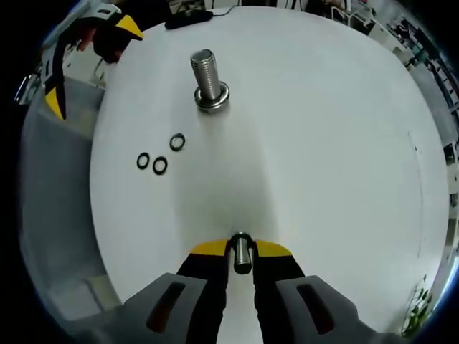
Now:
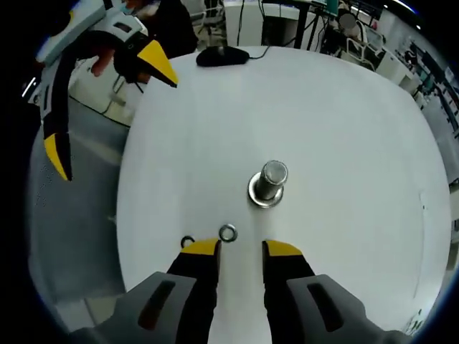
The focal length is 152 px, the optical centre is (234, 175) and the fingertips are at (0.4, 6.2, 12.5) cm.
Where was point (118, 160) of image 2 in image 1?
[91, 128]
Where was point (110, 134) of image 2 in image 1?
[87, 99]
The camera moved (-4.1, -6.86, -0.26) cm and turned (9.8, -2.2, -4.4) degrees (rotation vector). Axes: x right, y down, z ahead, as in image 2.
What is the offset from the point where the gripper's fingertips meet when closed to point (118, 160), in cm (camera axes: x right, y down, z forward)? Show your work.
In image 1: (91, 128)
Lens distortion: too large to triangulate
Depth by eye ≈ 19.7 cm
Right of the camera ≈ -19.1 cm
Down from the camera ≈ -2.5 cm
From the fingertips = (right, down, depth) - fingertips = (-19.1, -2.5, 19.7) - (0.4, 6.2, 12.5) = (-19.5, -8.7, 7.2) cm
Is that point where the fingertips would close? no
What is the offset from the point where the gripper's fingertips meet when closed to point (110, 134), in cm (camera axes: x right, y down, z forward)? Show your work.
In image 1: (87, 99)
Lens distortion: too large to triangulate
Depth by eye ≈ 18.5 cm
Right of the camera ≈ -20.9 cm
Down from the camera ≈ -6.9 cm
From the fingertips = (right, down, depth) - fingertips = (-20.9, -6.9, 18.5) - (0.4, 6.2, 12.5) = (-21.3, -13.1, 6.0) cm
Is that point where the fingertips would close? no
